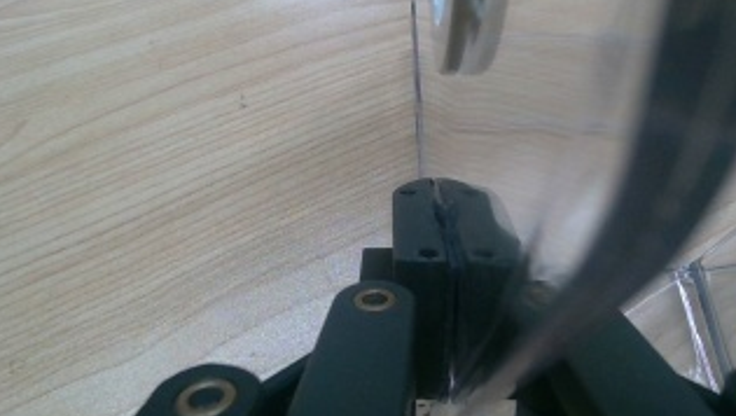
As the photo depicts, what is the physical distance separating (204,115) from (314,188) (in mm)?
51

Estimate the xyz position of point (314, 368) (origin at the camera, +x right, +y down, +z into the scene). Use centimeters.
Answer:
(-0.7, 2.0, 6.3)

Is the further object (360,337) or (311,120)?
(311,120)

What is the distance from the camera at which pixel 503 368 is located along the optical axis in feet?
0.253

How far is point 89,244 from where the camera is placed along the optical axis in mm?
164

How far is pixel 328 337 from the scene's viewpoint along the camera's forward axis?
0.069m

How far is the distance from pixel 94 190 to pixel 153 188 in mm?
19

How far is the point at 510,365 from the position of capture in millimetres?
76

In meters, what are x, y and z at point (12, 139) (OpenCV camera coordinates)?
(-0.122, -0.024, 0.185)

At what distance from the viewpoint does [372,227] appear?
0.159 metres

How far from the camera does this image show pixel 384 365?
0.206 feet

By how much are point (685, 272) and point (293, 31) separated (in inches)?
6.38

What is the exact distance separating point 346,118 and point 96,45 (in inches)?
4.09

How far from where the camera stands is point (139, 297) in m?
0.154

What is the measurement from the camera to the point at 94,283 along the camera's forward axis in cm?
15.7

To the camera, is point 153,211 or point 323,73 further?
point 323,73

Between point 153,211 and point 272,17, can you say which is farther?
point 272,17

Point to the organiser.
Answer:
(568, 185)
